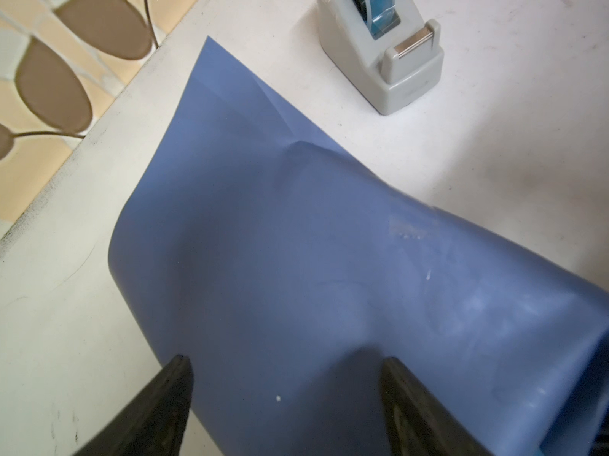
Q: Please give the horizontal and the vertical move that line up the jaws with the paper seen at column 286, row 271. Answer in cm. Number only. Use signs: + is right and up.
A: [0.1, 1.8]
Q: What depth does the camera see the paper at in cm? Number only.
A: 11.8
